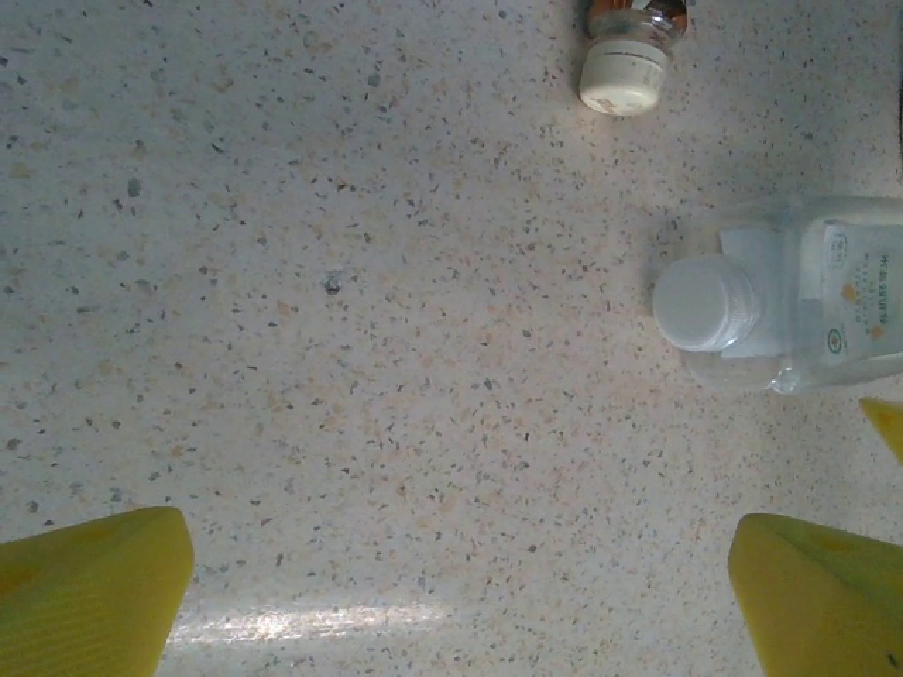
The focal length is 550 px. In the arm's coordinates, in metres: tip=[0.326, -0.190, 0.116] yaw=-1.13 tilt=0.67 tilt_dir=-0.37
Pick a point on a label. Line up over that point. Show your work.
Label: at (864, 254)
Spot straight below the gripper: (306, 432)
Error right in the image: about 0.233 m
Error up in the image: about 0.068 m
Image right, in the arm's axes = (cos(yaw), sin(yaw)) = (cos(-1.13), sin(-1.13)) = (0.427, -0.904)
Image up, in the arm's axes = (-sin(yaw), cos(yaw)) = (0.904, 0.427)
Move = error right * image right + error up * image up = 0.233 * (0.427, -0.904) + 0.068 * (0.904, 0.427) = (0.161, -0.182) m
Target = tip + move = (0.326, -0.190) + (0.161, -0.182) = (0.487, -0.372) m
Distance to move = sqrt(0.161^2 + (-0.182)^2) = 0.243 m
Lined up before moving (within 0.02 m)? 0.243 >= 0.02, so no
